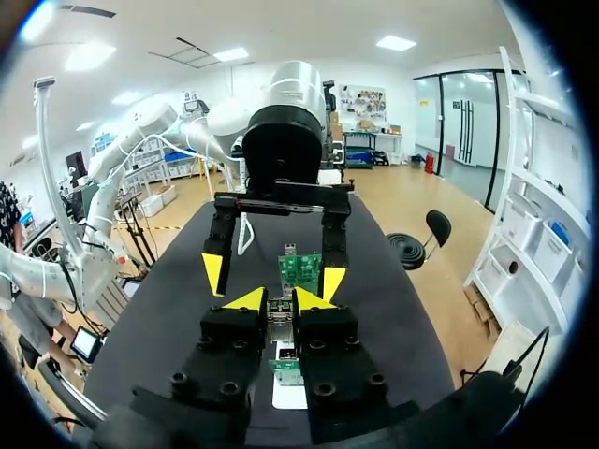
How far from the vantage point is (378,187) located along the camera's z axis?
286.1 centimetres

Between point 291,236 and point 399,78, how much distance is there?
5.037 m

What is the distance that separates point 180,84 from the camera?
327.9 cm

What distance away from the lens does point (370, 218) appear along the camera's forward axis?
0.627 m

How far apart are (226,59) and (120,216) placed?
362.4 cm

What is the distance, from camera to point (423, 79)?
2.920 metres

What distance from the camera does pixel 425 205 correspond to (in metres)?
2.231

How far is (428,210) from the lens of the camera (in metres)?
2.096

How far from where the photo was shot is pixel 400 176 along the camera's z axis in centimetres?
329.7

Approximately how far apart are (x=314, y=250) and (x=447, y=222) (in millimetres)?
882

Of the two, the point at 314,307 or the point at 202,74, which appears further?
the point at 202,74

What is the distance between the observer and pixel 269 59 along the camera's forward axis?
3.136 m

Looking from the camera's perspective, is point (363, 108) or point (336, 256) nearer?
point (336, 256)

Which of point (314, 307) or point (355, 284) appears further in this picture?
point (355, 284)

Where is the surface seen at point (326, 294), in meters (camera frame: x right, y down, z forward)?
(0.031, 0.061, 0.150)

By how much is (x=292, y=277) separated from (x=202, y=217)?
560 mm

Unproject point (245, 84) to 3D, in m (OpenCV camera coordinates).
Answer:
(-0.892, -2.839, 3.417)

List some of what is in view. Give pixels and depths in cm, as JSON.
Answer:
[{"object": "module", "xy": [279, 313], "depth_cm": 11.1}]
